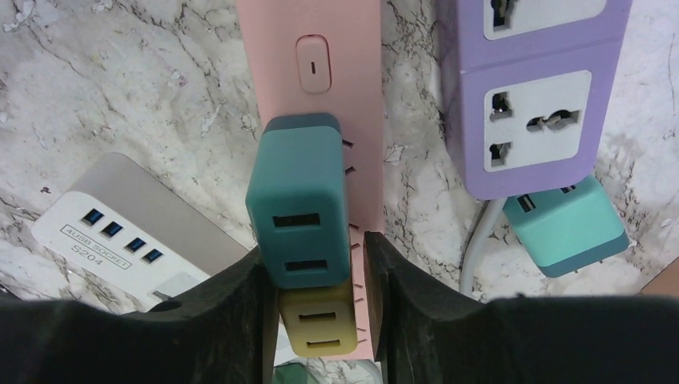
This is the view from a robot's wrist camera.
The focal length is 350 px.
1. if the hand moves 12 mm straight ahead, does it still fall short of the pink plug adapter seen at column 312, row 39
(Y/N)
Y
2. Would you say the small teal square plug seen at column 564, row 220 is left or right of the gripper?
Right
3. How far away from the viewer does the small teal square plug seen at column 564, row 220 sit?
153 mm
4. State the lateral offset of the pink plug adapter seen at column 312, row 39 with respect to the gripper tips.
2 mm to the left
